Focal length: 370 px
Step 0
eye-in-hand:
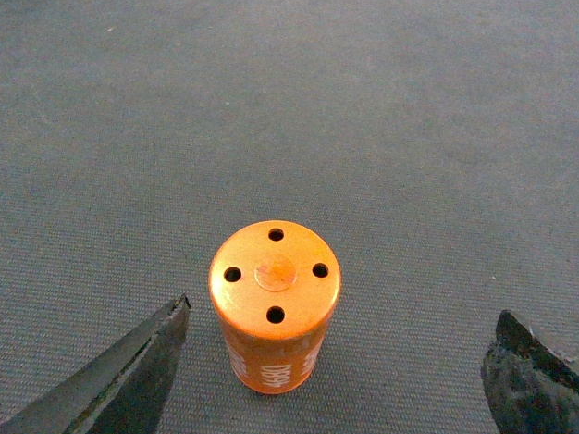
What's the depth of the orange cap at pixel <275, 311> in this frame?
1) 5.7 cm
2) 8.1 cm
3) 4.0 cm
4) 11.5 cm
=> 4
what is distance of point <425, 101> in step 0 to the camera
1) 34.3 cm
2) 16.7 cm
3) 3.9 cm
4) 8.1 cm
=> 1
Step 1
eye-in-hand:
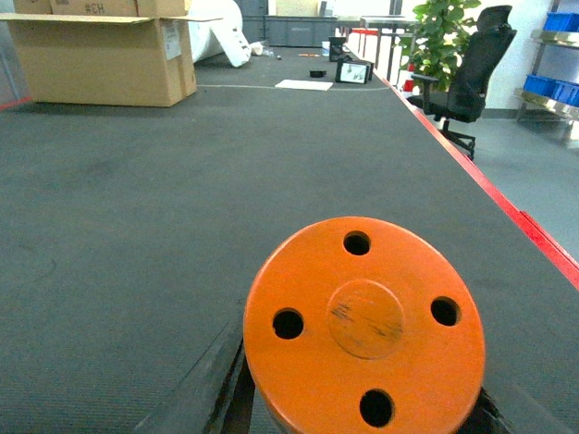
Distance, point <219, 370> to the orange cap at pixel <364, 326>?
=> 2.8 cm
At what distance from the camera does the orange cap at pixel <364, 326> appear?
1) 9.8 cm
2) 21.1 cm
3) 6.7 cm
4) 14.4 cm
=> 3
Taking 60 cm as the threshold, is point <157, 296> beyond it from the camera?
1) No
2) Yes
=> 1
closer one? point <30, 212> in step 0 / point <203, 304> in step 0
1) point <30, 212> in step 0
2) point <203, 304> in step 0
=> 2
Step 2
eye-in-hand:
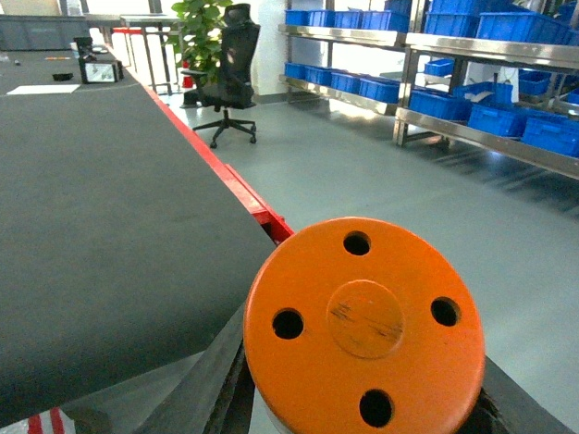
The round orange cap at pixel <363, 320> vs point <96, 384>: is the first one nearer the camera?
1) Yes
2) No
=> 1
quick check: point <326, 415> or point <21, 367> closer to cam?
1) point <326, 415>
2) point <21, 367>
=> 1
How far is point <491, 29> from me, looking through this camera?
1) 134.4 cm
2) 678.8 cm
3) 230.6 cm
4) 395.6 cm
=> 3
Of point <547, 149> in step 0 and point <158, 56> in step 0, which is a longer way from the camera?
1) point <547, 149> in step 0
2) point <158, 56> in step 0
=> 2
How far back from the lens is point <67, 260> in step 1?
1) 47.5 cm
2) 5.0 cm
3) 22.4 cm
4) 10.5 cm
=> 1
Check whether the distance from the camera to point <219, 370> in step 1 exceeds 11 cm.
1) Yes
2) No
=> 2
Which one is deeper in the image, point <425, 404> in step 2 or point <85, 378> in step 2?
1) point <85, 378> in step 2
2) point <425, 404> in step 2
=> 1
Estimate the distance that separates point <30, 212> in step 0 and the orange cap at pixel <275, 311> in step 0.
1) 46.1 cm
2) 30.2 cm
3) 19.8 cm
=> 3
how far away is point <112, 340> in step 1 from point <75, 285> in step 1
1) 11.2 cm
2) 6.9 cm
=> 1
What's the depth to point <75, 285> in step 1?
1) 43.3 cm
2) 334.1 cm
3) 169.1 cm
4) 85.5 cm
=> 1
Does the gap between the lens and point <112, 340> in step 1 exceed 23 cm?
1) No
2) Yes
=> 2
